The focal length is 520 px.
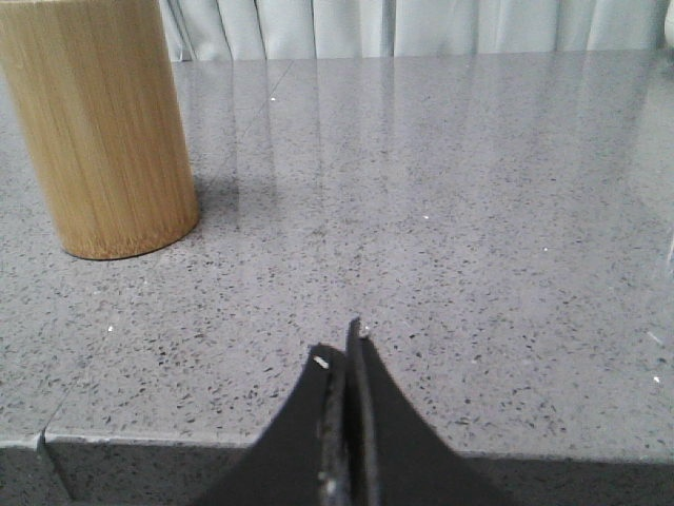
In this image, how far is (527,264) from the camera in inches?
10.48

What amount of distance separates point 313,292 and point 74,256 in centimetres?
14.1

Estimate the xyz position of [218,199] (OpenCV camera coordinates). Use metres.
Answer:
(-0.077, -0.028, 0.348)

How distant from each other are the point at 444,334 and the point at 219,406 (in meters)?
0.097

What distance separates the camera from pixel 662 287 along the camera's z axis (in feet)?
0.804

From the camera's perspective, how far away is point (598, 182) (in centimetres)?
34.5

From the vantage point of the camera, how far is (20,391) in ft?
0.671

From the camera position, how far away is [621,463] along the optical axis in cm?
16.8

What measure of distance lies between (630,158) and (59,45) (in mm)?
367

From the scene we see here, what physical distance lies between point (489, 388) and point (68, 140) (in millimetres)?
219

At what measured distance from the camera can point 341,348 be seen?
0.714 feet

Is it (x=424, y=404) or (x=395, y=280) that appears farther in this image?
(x=395, y=280)

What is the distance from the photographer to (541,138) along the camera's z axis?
422mm

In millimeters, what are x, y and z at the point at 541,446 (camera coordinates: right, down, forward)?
(69, 68, 173)

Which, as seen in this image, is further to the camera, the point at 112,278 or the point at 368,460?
the point at 112,278

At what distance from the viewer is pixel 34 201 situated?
1.170 ft

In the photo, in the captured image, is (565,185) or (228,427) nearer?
(228,427)
